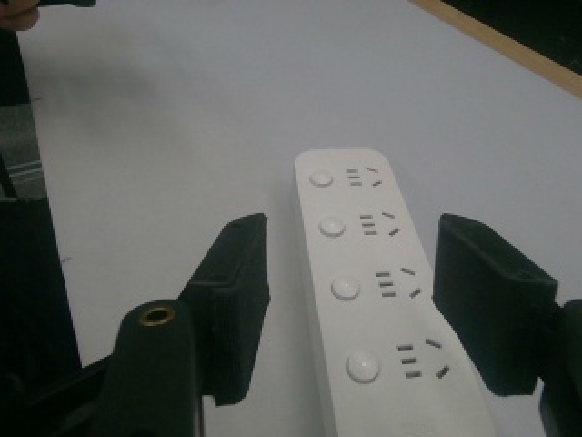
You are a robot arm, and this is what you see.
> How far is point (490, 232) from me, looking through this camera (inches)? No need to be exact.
Roughly 4 inches.
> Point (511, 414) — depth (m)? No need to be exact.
Roughly 0.20 metres.
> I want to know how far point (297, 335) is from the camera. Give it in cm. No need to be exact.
Roughly 22 centimetres.
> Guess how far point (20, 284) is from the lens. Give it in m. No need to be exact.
Roughly 0.32 metres.
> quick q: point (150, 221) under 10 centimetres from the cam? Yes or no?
No.
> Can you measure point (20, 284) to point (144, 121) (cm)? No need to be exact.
Roughly 16 centimetres.
